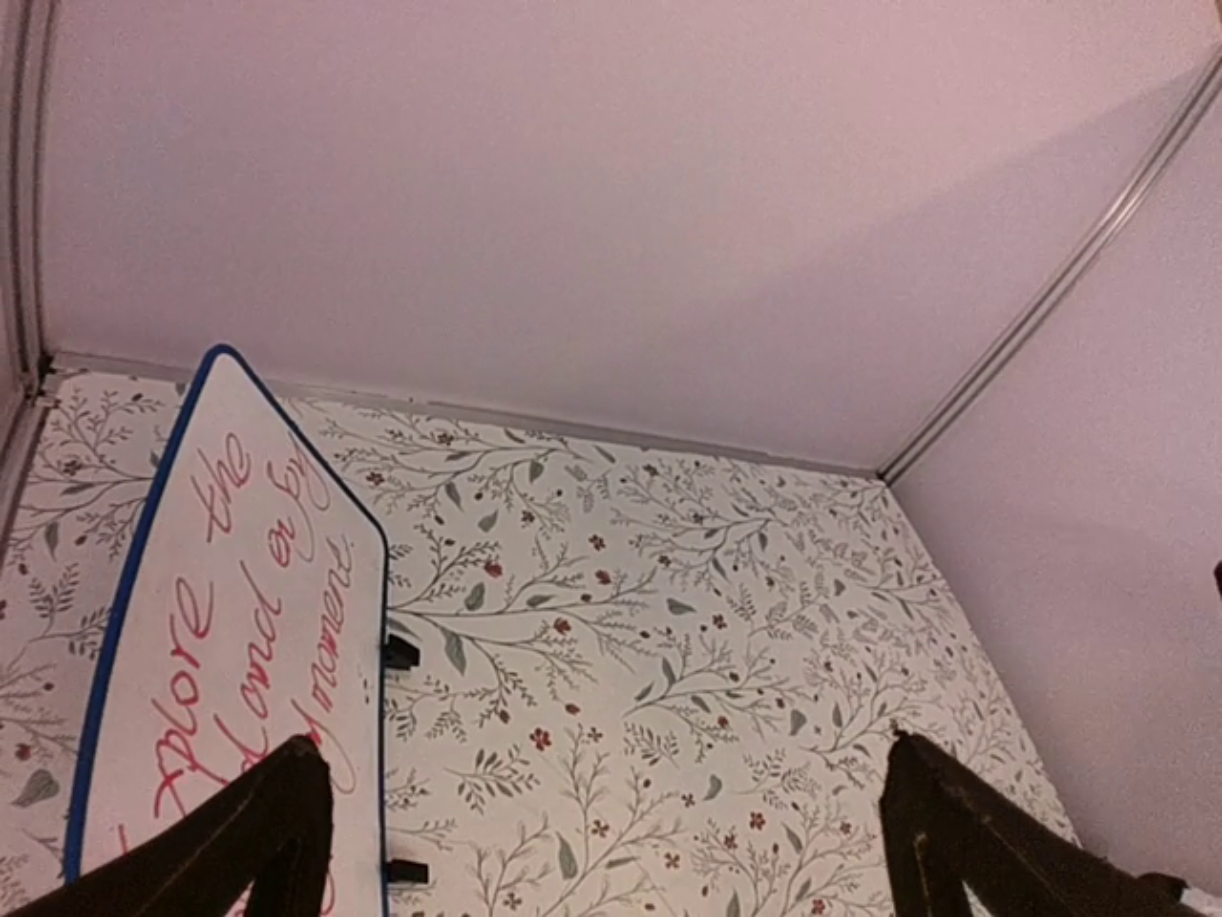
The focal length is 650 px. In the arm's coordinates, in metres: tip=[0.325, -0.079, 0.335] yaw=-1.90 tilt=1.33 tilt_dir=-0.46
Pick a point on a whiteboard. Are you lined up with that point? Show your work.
Whiteboard: at (249, 619)
Going straight down, the gripper lands: below the picture
Gap right in the picture: about -0.089 m
Gap up in the picture: about 0.121 m
Picture right, in the arm's axes = (cos(yaw), sin(yaw)) = (cos(-1.90), sin(-1.90)) = (-0.323, -0.946)
Picture up, in the arm's axes = (-sin(yaw), cos(yaw)) = (0.946, -0.323)
Move = gap right * picture right + gap up * picture up = -0.089 * (-0.323, -0.946) + 0.121 * (0.946, -0.323) = (0.143, 0.045) m
Target = tip + move = (0.325, -0.079) + (0.143, 0.045) = (0.468, -0.034) m
Distance to move = sqrt(0.143^2 + 0.045^2) = 0.150 m
Lined up (within 0.02 m)? 0.150 >= 0.02, so no
